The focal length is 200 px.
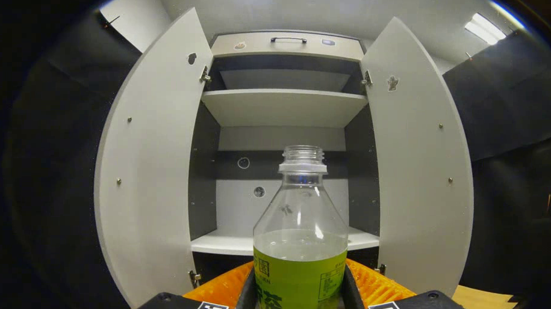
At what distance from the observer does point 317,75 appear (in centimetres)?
59.3

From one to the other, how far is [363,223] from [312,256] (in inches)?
19.39

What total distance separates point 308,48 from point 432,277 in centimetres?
69.4

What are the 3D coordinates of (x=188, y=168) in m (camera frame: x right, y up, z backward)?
(-0.193, -0.029, -0.393)

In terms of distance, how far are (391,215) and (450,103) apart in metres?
0.281

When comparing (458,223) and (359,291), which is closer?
(359,291)

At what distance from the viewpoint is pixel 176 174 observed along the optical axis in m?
0.336

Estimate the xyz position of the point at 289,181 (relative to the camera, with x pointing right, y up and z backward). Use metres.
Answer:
(0.008, -0.018, -0.113)

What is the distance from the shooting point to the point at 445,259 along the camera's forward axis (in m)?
0.155

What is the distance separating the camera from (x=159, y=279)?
19.4 cm

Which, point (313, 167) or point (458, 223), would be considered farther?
point (458, 223)

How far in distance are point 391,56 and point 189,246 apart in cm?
64.6

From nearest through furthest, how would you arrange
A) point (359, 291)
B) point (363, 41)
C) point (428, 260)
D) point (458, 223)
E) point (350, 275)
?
point (359, 291) < point (350, 275) < point (458, 223) < point (428, 260) < point (363, 41)

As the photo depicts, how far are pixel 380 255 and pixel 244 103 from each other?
0.578m

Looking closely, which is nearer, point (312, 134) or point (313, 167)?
point (313, 167)

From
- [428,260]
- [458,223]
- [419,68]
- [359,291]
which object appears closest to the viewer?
[359,291]

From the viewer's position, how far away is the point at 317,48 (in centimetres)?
49.7

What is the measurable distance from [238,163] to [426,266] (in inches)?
24.17

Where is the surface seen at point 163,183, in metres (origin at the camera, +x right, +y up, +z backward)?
(-0.193, -0.048, -0.286)

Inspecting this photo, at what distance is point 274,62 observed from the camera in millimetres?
538

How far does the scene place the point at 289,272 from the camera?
0.083m

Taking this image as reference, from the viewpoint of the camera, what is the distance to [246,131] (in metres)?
0.678

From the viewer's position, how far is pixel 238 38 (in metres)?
0.523
